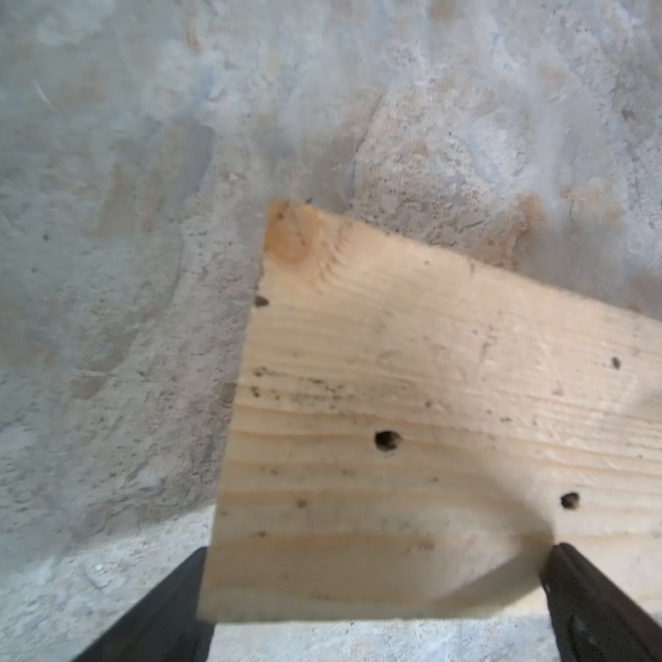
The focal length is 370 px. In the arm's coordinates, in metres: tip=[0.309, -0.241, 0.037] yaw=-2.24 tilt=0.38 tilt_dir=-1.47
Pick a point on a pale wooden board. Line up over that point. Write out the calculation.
Pale wooden board: pixel (398, 336)
Spot straight below the gripper: (384, 556)
Offset right in the picture: about -0.001 m
Offset up in the picture: about 0.056 m
Picture right, in the arm's axes = (cos(yaw), sin(yaw)) = (cos(-2.24), sin(-2.24)) = (-0.620, -0.784)
Picture up, in the arm's axes = (-sin(yaw), cos(yaw)) = (0.784, -0.620)
Move = offset right * picture right + offset up * picture up = -0.001 * (-0.620, -0.784) + 0.056 * (0.784, -0.620) = (0.045, -0.034) m
Goal = tip + move = (0.309, -0.241) + (0.045, -0.034) = (0.354, -0.275) m
Distance to move = sqrt(0.045^2 + (-0.034)^2) = 0.056 m
Lined up already (within 0.02 m)? 0.056 >= 0.02, so no
